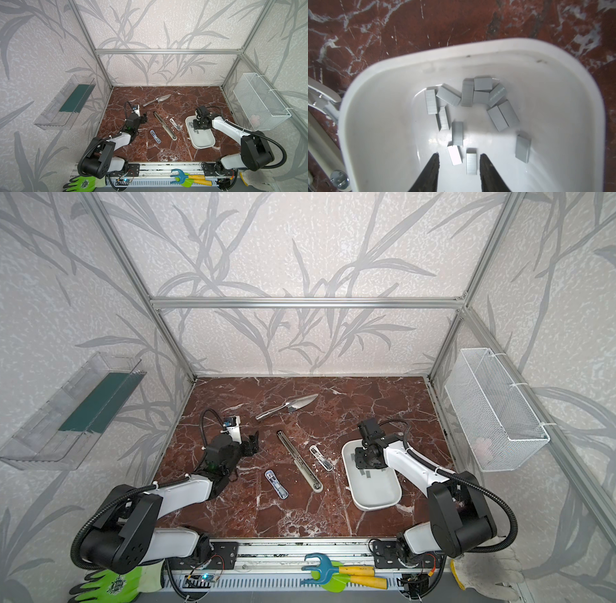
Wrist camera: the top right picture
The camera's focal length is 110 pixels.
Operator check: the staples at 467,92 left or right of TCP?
Right.

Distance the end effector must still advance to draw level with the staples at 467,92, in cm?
Approximately 5cm.

